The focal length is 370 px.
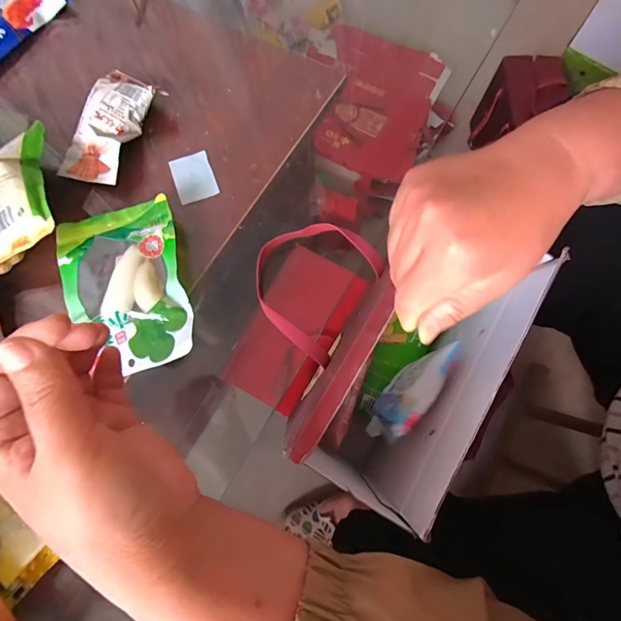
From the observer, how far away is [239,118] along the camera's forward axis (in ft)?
1.337

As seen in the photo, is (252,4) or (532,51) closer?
(252,4)

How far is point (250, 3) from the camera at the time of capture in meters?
1.117

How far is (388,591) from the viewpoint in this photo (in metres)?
0.192

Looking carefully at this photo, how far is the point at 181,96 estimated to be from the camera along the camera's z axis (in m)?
1.078

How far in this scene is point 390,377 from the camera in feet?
1.483

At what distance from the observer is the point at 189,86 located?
107.9 centimetres

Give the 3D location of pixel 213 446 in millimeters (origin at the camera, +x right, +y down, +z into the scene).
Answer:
(-112, 157, 422)

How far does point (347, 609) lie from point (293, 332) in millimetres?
199

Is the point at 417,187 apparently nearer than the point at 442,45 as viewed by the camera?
Yes

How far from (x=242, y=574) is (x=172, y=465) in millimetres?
68

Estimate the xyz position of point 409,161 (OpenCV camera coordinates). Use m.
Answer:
(0.230, -0.346, 0.851)

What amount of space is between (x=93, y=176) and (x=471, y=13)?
1578 millimetres

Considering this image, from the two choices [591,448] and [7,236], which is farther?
[591,448]

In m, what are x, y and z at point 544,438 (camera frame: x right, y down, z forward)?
(0.472, 0.258, 0.738)

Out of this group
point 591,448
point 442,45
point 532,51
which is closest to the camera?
point 591,448

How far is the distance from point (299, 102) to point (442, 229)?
318mm

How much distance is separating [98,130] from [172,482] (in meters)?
0.365

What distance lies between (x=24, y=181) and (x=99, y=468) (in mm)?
300

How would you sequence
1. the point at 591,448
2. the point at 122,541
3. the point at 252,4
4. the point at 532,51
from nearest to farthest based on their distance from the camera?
the point at 122,541
the point at 591,448
the point at 252,4
the point at 532,51

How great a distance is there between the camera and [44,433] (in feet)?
0.492

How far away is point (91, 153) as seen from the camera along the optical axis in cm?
38.7

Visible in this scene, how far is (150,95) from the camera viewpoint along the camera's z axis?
0.389 meters
